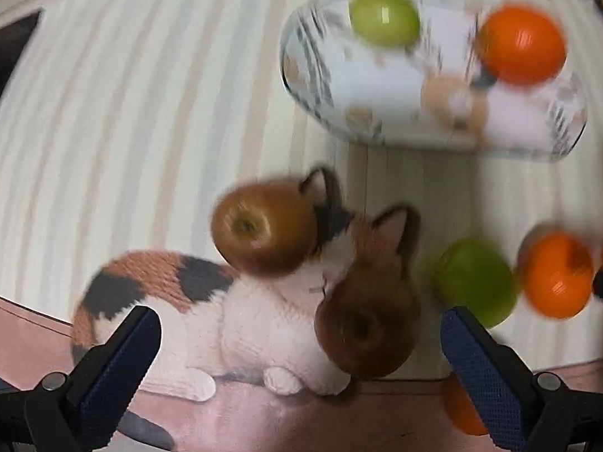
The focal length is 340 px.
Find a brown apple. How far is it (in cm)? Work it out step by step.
Position in the image: (263, 226)
Edges: (211, 232), (316, 227)
Span in the image = √((316 − 211)² + (232 − 227)²) = 105 px
Real span ≈ 6.1 cm
Distance = focal length × real span / span in the image = 340 × 6.1 / 105 = 19.8 cm
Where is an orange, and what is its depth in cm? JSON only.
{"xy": [520, 44], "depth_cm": 19.6}
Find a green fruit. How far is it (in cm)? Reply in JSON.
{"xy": [384, 17], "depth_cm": 22.4}
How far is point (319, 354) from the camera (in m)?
0.217
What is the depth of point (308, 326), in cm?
22.2
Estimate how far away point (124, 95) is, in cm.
28.2
